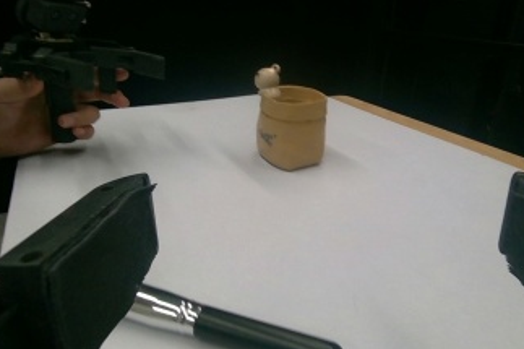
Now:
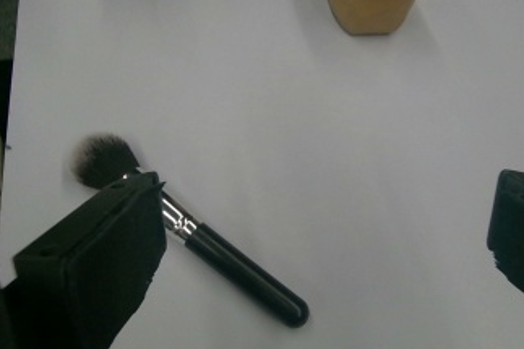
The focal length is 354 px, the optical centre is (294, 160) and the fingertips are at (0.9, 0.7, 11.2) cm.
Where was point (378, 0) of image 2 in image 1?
[298, 136]
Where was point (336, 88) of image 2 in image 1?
[293, 201]
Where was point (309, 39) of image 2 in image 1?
[257, 180]
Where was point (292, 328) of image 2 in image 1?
out of view
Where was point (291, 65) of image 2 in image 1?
[249, 197]
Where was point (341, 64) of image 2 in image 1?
[290, 187]
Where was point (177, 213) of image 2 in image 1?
[178, 301]
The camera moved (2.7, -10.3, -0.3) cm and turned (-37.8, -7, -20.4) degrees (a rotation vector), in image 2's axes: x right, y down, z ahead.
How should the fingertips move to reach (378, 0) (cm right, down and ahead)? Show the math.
In image 1: (298, 136)
Lens distortion: small
Without the rotation = (298, 136) rotated by (37.8, 7, 20.4) degrees = (414, -137)
Disparity in y = -137 − 0 = -137 px
Pixels from centre = -137 − 160 = -297 px
Depth = (focal length × move down − pixels from centre × move ahead) ÷ disparity = (354 × (-10.3) − (-297) × (-0.3)) ÷ (-137) = (-3646.2 − 89.1) ÷ (-137) = -3735.3 ÷ (-137) = 27.3 cm
Right of the camera = (x − centre x) × depth ÷ focal length = (378 − 294) × 27.3 ÷ 354 = 6.5 cm
Down from the camera = (y − centre y) × depth ÷ focal length = (0 − 160) × 27.3 ÷ 354 = -12.3 cm
Offset = (right, down, depth) − fingertips = (6.5, -12.3, 27.3) − (0.9, 0.7, 11.2) = (5.6, -13.0, 16.1) cm
Would the fingertips close on that exact spot? no
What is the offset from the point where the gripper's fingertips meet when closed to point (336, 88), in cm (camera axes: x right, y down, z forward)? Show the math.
In image 1: (293, 201)
Lens distortion: small
Without the rotation = (293, 201) rotated by (37.8, 7, 20.4) degrees = (371, -44)
Disparity in y = -44 − 88 = -132 px
Pixels from centre = -44 − 160 = -204 px
Depth = (focal length × move down − pixels from centre × move ahead) ÷ disparity = (354 × (-10.3) − (-204) × (-0.3)) ÷ (-132) = (-3646.2 − 61.2) ÷ (-132) = -3707.4 ÷ (-132) = 28.1 cm
Right of the camera = (x − centre x) × depth ÷ focal length = (336 − 294) × 28.1 ÷ 354 = 3.3 cm
Down from the camera = (y − centre y) × depth ÷ focal length = (88 − 160) × 28.1 ÷ 354 = -5.7 cm
Offset = (right, down, depth) − fingertips = (3.3, -5.7, 28.1) − (0.9, 0.7, 11.2) = (2.4, -6.4, 16.9) cm
Would the fingertips close on that exact spot? no
